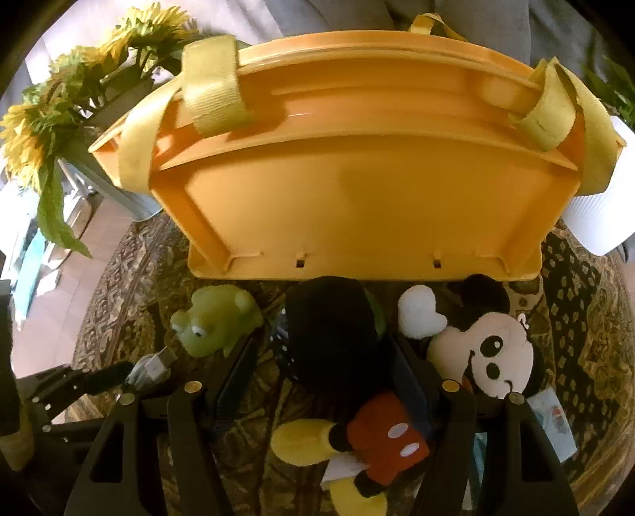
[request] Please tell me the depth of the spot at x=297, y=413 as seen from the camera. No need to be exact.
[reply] 13 cm
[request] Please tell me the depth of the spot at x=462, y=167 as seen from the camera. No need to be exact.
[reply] 9 cm
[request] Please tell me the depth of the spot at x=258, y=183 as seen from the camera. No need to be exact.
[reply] 11 cm
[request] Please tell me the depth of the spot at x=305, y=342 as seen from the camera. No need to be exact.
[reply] 9 cm
